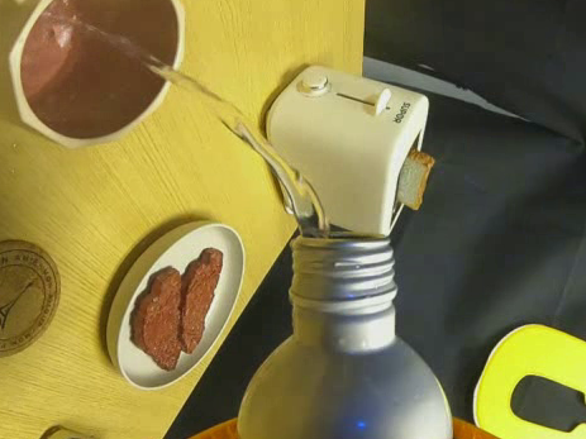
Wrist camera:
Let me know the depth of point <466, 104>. It's about 1002 mm away.
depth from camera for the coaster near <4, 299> The coaster near <4, 299> sits about 217 mm away.
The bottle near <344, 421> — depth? It's about 88 mm away.
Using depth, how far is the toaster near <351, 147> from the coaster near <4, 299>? I'd say 337 mm.
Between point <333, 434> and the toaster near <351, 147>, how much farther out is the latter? My estimate is 318 mm.
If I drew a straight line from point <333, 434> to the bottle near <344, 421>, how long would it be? Best guess: 5 mm.
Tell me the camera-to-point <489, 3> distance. Around 695 mm.
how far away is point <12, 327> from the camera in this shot The depth is 227 mm.
